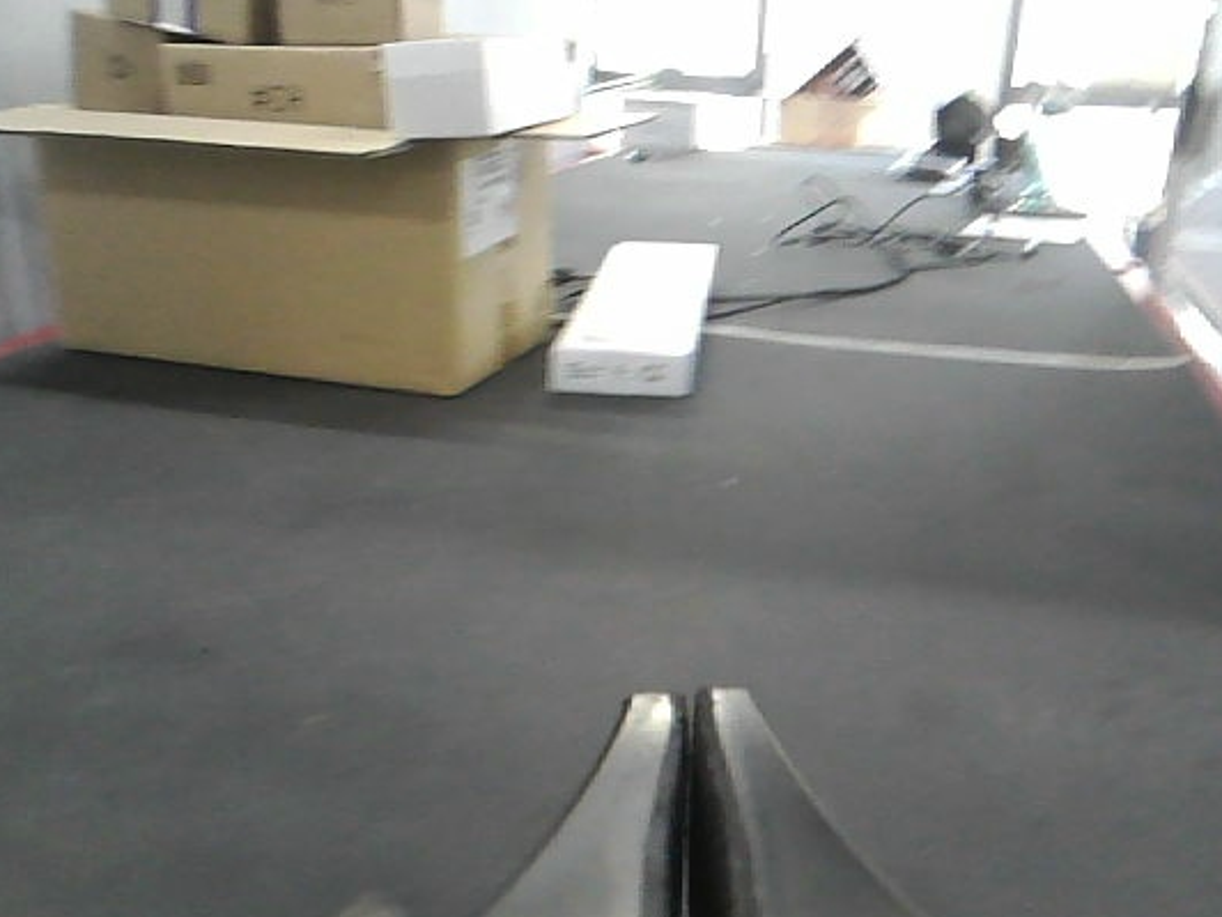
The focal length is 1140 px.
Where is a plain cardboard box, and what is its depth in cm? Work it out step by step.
Position in the image: (115, 56)
Edges: (74, 62), (159, 62)
Span in pixels = 159 - 74 = 85 px
Physical span: about 8.6 cm
Distance from the camera = focal length * physical span / span in pixels = 1140 * 8.6 / 85 = 115.3 cm
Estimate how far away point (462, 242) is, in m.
1.072
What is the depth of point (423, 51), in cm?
94.8
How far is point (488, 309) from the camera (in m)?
1.153
